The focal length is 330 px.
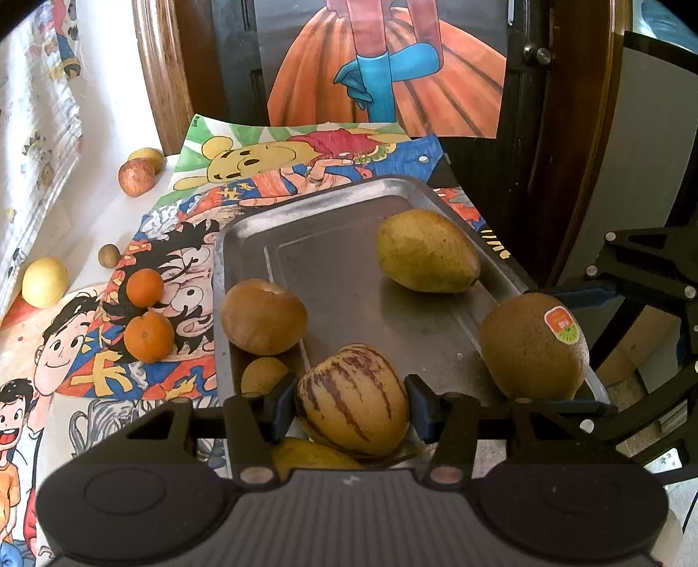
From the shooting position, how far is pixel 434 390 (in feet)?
0.56

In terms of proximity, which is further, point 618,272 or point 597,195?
point 597,195

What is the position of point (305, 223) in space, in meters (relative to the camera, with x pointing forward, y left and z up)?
(0.291, 0.043, 0.073)

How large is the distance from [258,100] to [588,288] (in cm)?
74.8

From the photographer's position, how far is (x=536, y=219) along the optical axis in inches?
33.05

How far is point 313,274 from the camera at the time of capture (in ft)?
0.80

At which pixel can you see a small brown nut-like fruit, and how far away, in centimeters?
[108, 255], 26.6 centimeters

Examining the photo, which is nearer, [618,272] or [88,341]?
[618,272]

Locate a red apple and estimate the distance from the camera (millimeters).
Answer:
[136,178], 379 millimeters

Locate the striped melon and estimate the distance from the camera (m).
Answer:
(352, 400), 0.122 m

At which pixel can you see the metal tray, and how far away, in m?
(332, 244), 0.267 m

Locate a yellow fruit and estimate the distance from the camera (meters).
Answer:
[314,454], 0.109 meters

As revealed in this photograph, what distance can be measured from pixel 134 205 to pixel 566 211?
0.93 m

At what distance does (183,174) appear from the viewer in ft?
1.39

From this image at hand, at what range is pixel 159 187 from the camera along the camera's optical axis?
41.5 cm

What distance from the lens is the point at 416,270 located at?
19.5 cm

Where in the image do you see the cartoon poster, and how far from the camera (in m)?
(183, 236), 0.305 m

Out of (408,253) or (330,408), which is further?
(408,253)

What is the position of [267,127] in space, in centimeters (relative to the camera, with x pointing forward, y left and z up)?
(50.7, 15.1, 31.5)

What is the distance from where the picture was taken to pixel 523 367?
13.7 centimetres

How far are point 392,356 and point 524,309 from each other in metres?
0.08

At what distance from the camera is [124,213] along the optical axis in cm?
36.7
